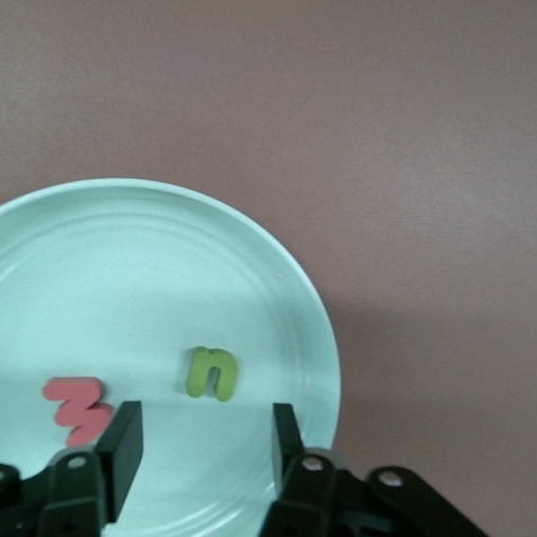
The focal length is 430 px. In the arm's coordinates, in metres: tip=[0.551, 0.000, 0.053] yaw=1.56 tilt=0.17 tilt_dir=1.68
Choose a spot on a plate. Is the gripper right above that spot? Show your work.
Plate: pixel (102, 279)
Going straight down, the gripper lands at: (198, 383)
Gap right in the image ≈ -0.044 m
Gap up in the image ≈ 0.053 m
Image right, in the arm's axes = (cos(yaw), sin(yaw)) = (cos(1.56), sin(1.56)) = (0.011, 1.000)
Image up, in the arm's axes = (-sin(yaw), cos(yaw)) = (-1.000, 0.011)
Move = gap right × image right + gap up × image up = -0.044 × (0.011, 1.000) + 0.053 × (-1.000, 0.011) = (-0.053, -0.043) m
Target = tip + move = (0.551, 0.000) + (-0.053, -0.043) = (0.498, -0.043) m
Length of the move = √((-0.053)² + (-0.043)²) = 0.068 m
Lined up (within 0.02 m)? 0.068 ≥ 0.02, so no
